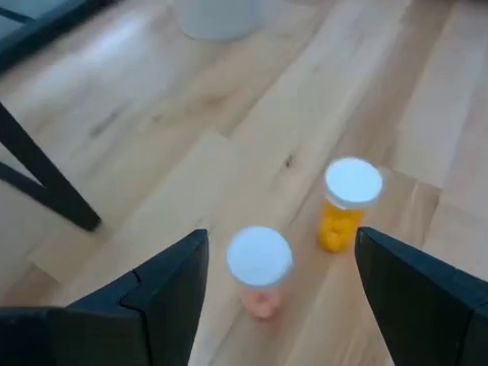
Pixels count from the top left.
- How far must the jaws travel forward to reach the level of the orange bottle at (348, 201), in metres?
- 0.043 m
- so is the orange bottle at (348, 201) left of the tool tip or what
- no
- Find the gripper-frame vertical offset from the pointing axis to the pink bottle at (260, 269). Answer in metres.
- down by 0.021 m
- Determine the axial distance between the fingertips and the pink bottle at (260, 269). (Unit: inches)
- 0.6 in
